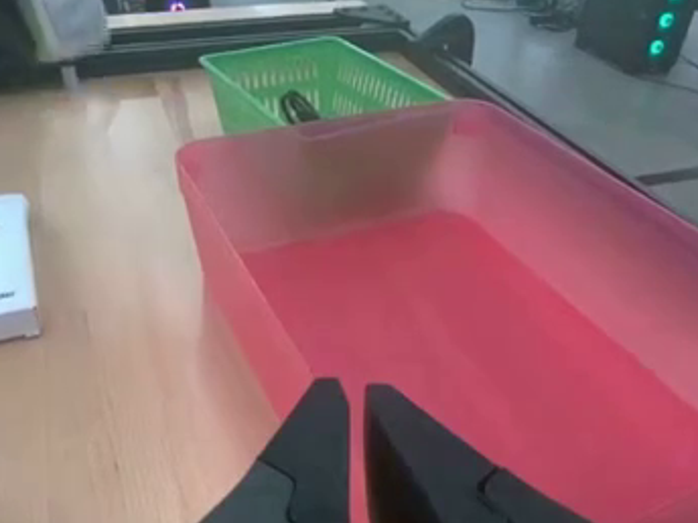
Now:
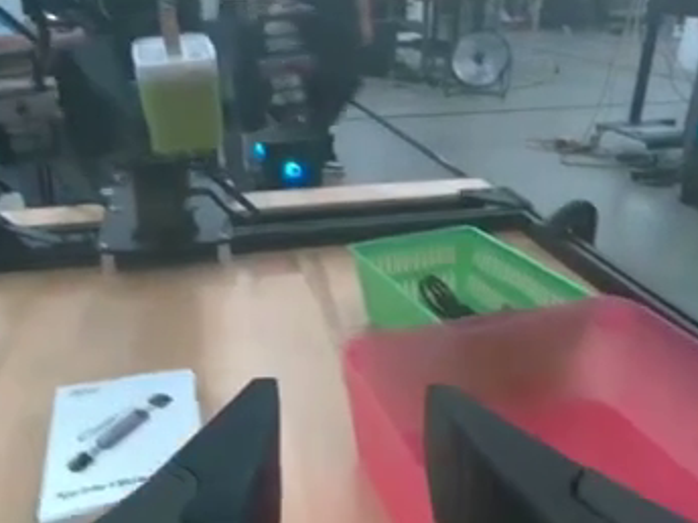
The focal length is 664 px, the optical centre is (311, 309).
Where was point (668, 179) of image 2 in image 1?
[565, 23]
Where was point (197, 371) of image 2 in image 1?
[31, 197]
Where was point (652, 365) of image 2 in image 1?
[505, 169]
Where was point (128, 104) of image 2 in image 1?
out of view
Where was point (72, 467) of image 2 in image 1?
out of view
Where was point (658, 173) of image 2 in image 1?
[556, 17]
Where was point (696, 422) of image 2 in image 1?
[542, 223]
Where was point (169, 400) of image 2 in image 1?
out of view
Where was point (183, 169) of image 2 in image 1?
out of view
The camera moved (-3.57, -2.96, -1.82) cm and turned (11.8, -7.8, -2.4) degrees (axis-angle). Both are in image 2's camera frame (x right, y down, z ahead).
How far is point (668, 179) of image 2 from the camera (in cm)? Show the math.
In image 1: (565, 23)
Lens distortion: small
Without the rotation = (565, 23) rotated by (-11.8, 7.8, 2.4) degrees = (664, 174)
Parallax in y = 174 - 179 = -5 px, too small to triangulate
Depth ~ 366.1 cm
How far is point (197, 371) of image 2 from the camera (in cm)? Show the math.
In image 1: (31, 197)
Lens distortion: small
Without the rotation = (31, 197) rotated by (-11.8, 7.8, 2.4) degrees = (137, 328)
Parallax in x = 137 - 197 = -60 px
Pixels from centre = 137 - 311 = -174 px
Depth = (focal length * move right - pixels from centre * move ahead) / parallax = (664 * (-3.57) - (-174) * (-1.82)) / (-60) = (-2370.48 - 316.68) / (-60) = -2687.16 / (-60) = 44.8 cm
